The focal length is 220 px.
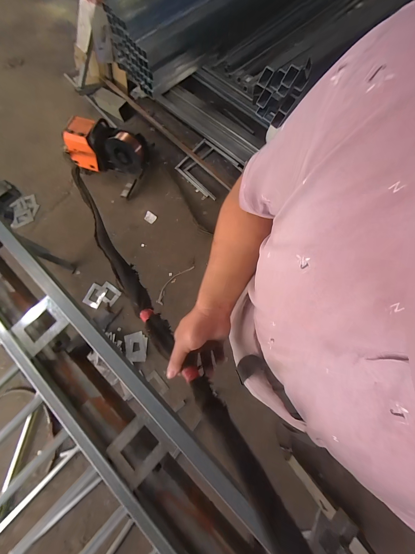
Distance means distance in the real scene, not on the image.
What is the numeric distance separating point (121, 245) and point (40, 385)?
1.062 metres

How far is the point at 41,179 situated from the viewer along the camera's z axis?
1779 millimetres

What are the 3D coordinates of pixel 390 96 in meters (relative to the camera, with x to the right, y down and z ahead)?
(0.125, -0.123, 0.152)

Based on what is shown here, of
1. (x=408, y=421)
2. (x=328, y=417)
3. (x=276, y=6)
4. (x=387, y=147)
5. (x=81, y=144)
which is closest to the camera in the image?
(x=387, y=147)

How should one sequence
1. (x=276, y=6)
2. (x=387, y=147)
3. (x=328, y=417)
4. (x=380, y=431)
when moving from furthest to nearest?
(x=276, y=6), (x=328, y=417), (x=380, y=431), (x=387, y=147)

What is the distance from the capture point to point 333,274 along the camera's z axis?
0.201 metres

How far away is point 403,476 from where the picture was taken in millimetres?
199

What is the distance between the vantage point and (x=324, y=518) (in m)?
0.890

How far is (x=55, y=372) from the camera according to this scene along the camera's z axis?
0.678 m

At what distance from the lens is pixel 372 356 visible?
0.623 feet

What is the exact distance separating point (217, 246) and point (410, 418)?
0.307 m

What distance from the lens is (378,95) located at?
0.516 feet

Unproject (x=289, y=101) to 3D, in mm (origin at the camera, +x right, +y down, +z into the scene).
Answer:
(303, -648, 818)

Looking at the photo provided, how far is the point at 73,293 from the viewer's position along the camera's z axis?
1403mm

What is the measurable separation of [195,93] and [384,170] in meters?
2.197

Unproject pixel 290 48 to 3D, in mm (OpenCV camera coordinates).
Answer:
(369, -1019, 988)

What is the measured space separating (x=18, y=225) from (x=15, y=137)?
0.987 meters

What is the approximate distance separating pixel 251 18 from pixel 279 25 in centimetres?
15.5

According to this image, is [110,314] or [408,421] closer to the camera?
[408,421]

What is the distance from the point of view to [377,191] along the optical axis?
167 millimetres

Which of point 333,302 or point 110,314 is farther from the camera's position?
point 110,314

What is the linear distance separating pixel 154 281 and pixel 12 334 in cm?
88.0

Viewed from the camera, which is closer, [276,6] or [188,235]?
[276,6]
